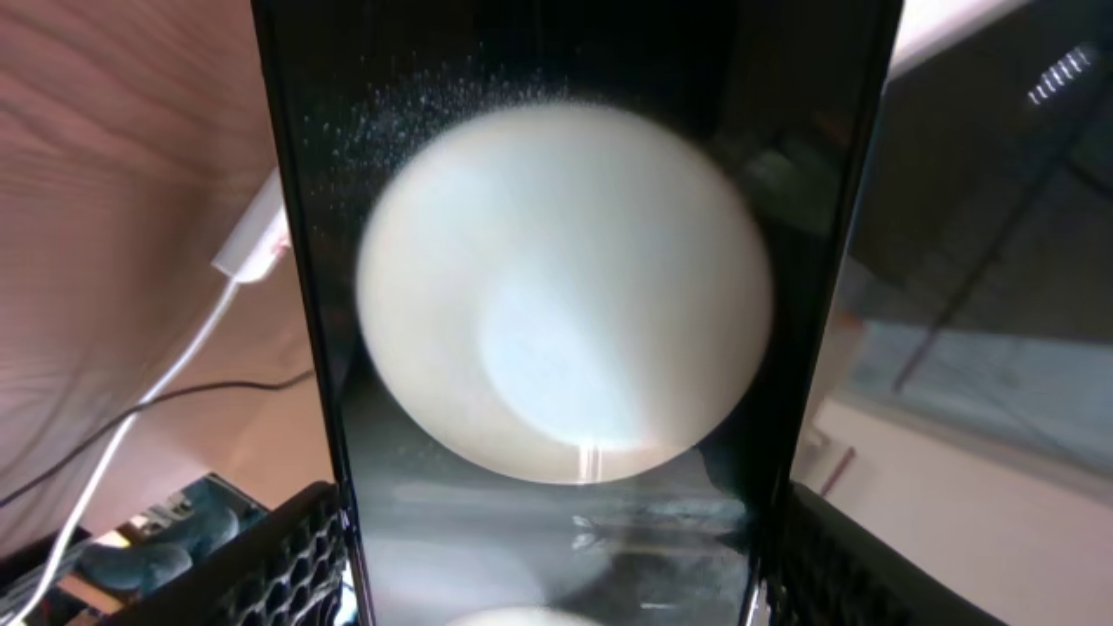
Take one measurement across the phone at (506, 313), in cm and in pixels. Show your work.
Actual span ≈ 7.2 cm
Edge pixels: (306, 313), (825, 313)
Apparent span = 825 − 306 = 519 px
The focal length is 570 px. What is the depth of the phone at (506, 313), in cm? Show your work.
Depth = focal length × actual span / apparent span = 570 × 7.2 / 519 = 7.9 cm
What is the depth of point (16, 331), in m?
0.33
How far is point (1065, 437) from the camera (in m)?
2.08
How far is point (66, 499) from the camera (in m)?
0.51
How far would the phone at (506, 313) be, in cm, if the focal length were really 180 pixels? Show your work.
Depth = focal length × actual span / apparent span = 180 × 7.2 / 519 = 2.5 cm
